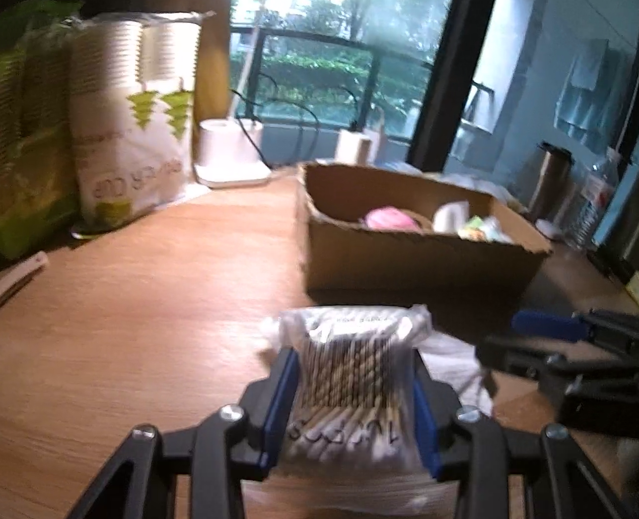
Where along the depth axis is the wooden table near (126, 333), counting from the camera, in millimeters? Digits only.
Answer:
177
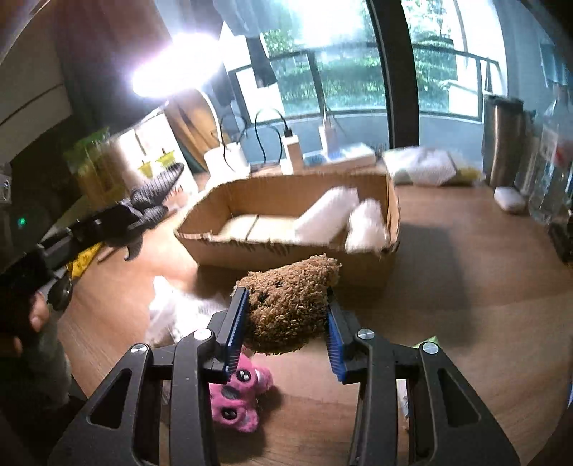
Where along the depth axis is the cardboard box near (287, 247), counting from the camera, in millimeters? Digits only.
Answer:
195
